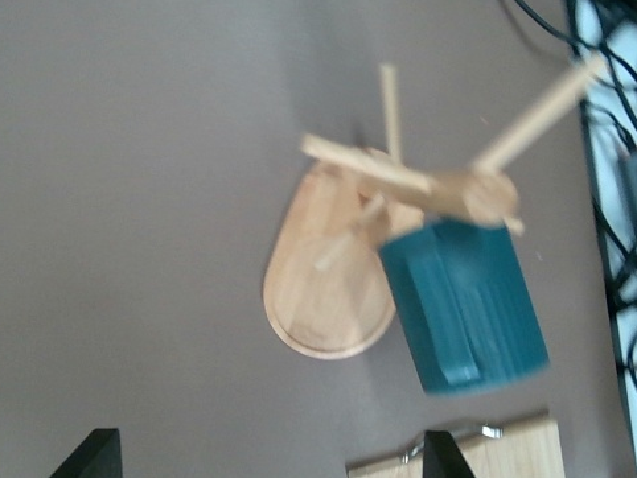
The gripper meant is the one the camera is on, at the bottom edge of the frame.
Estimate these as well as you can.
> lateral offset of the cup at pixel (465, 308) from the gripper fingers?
From here, 9.5 cm right.
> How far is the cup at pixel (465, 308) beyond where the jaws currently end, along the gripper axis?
Looks like 10.9 cm.
